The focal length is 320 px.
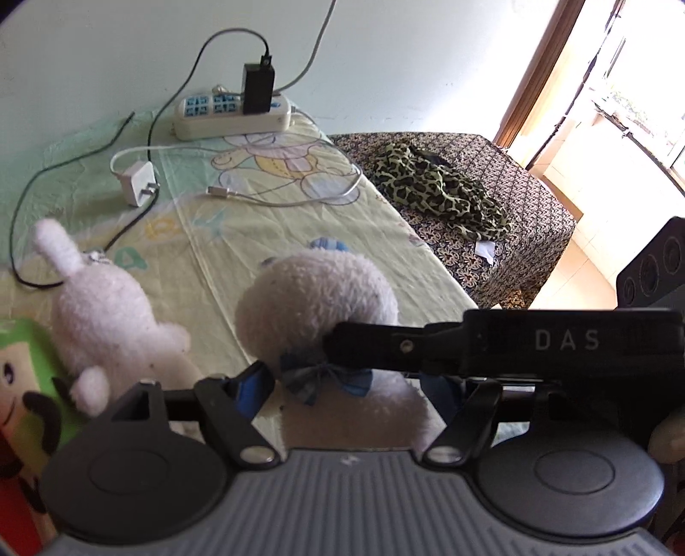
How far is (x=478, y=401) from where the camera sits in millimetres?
84

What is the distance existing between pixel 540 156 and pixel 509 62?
0.601 metres

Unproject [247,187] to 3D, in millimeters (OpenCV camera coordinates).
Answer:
(-112, -108, 315)

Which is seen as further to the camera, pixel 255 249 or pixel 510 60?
pixel 510 60

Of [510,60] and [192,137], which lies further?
[510,60]

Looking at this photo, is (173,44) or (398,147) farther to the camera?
(398,147)

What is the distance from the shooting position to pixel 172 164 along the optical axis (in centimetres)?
31.2

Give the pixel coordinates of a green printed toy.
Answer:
[26, 385]

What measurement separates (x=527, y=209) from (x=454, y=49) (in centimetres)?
45.4

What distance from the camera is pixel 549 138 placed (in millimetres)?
1103

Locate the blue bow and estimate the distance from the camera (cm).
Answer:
(305,375), 12.0 cm

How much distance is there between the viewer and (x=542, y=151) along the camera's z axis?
3.821ft

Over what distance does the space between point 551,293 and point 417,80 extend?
1433 mm

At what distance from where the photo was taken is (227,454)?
61 millimetres

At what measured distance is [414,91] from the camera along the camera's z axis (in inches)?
26.79

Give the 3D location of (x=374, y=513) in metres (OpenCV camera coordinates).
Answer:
(0.004, 0.039, 0.045)

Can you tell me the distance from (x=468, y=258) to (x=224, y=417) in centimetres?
51.6

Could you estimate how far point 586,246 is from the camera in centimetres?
189.1

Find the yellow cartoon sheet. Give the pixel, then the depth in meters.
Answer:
[266,223], 0.290 meters

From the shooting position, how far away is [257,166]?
0.340 m
